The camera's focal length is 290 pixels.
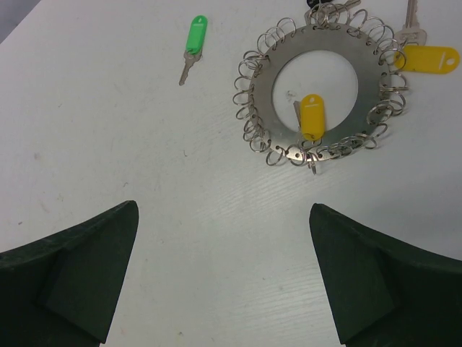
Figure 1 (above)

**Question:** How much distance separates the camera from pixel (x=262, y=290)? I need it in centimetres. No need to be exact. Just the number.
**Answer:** 31

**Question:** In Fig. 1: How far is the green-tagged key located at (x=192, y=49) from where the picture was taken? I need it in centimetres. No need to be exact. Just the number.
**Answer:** 35

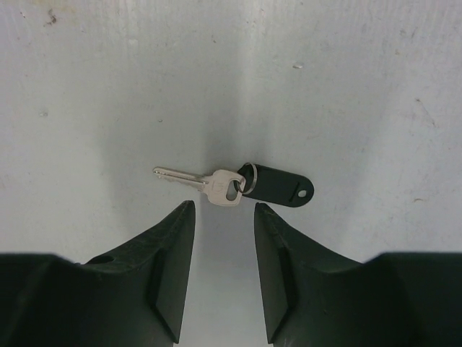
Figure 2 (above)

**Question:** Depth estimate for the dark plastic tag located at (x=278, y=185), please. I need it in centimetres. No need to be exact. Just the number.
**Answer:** 17

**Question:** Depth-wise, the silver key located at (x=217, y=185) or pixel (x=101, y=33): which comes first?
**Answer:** pixel (x=101, y=33)

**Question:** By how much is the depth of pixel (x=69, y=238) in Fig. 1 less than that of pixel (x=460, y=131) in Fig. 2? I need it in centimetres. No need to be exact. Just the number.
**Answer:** 7

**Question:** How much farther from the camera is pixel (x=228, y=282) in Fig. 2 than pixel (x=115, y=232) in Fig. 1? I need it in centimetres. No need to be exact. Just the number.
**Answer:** 9

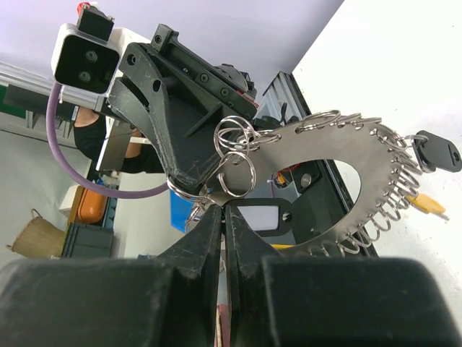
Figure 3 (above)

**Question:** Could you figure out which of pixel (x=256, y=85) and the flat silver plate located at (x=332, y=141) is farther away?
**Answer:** pixel (x=256, y=85)

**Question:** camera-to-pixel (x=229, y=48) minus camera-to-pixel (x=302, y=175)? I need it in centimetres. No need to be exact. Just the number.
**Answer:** 13

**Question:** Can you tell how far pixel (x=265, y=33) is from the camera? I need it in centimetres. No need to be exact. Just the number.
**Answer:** 72

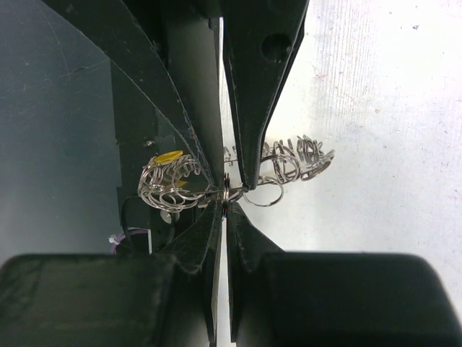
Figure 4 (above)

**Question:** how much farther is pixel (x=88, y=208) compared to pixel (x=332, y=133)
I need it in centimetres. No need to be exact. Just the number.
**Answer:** 11

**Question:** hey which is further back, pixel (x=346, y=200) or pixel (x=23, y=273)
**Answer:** pixel (x=346, y=200)

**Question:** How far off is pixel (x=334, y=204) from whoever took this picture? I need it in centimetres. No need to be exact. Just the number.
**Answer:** 37

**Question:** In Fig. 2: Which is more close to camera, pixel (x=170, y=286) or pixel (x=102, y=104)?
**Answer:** pixel (x=170, y=286)

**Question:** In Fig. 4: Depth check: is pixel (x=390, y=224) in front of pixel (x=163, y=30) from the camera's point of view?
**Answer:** Nope

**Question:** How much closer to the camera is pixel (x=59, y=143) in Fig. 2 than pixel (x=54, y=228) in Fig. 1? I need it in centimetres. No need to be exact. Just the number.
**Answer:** 31

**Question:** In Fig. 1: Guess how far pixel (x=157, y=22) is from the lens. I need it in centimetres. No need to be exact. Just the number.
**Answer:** 38

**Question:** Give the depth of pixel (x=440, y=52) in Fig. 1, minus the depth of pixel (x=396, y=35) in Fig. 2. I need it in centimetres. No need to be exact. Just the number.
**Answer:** 11

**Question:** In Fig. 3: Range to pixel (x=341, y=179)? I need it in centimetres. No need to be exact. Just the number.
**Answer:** 53

